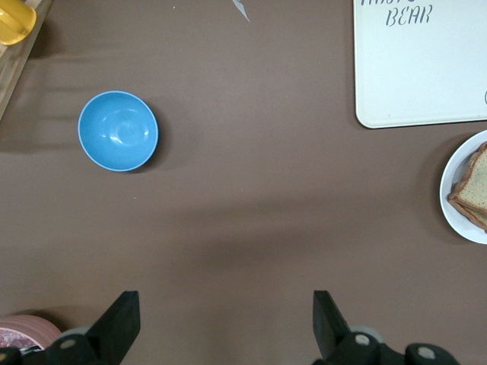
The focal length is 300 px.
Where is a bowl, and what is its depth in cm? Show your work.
Location: (117, 125)
Endpoints: (118, 90), (118, 171)
Apparent size = 171 - 90 = 81 px
Real size: about 13.6 cm
Depth = focal length * real size / apparent size = 300 * 13.6 / 81 = 50.4 cm
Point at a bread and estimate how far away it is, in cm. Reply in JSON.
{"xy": [467, 197], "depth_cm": 51.9}
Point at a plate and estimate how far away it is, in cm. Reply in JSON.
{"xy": [455, 169], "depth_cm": 54.1}
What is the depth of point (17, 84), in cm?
52.6
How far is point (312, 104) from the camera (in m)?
0.54
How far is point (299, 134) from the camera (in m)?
0.55
